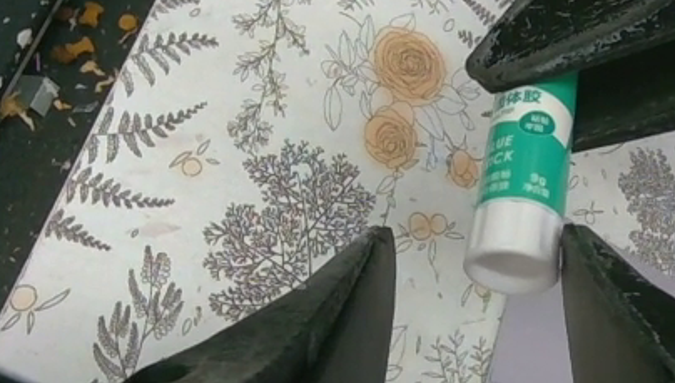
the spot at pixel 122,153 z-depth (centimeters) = 29.3
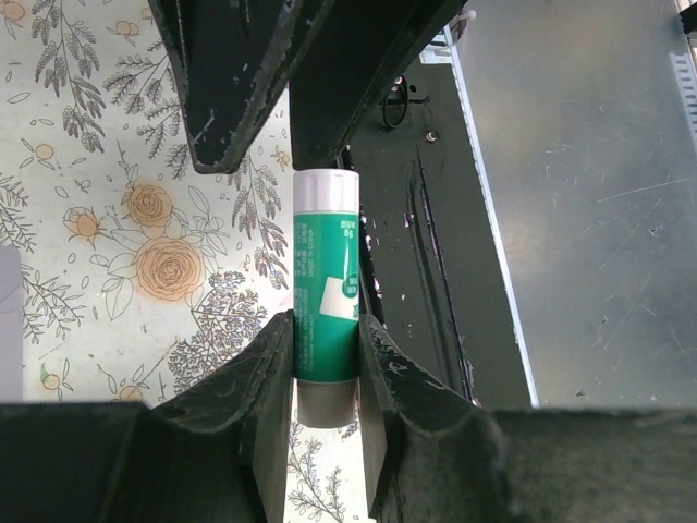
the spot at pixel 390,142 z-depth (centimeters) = 37.2
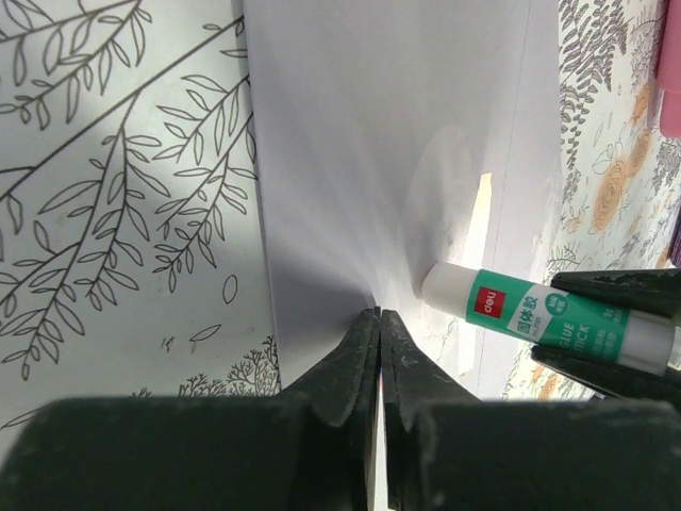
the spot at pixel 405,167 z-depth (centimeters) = 14.1
